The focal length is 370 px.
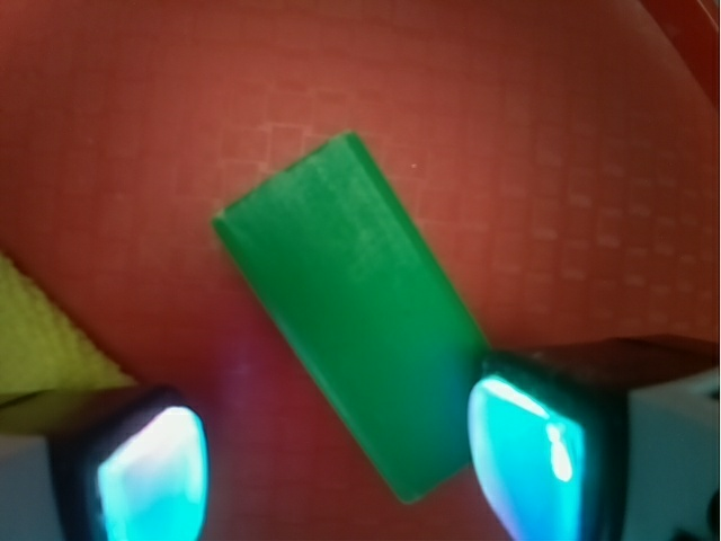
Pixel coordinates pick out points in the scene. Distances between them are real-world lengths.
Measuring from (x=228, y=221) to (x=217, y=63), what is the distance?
0.04 m

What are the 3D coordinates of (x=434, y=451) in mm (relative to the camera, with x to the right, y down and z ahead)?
(21, 40, 84)

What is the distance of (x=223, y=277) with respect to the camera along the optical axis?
3.25 inches

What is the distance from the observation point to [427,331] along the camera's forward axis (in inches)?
3.20

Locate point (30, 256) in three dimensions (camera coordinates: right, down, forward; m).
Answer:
(-0.069, -0.004, 0.077)

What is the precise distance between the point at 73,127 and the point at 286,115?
0.154 ft

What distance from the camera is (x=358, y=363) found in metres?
0.08

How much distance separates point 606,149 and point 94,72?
12.5 centimetres

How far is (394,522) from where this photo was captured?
90 millimetres

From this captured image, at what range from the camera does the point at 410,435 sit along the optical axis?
0.08 m

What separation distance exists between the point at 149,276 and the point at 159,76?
0.145ft

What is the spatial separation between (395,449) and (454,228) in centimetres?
5.3

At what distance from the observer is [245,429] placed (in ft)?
0.28

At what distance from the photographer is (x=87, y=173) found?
7.8 cm

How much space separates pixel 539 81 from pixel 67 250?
0.388 ft

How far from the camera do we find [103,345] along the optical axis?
8.0cm

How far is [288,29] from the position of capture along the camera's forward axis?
0.08 meters

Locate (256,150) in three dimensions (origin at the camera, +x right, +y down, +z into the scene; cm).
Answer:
(-1.9, -2.8, 8.2)
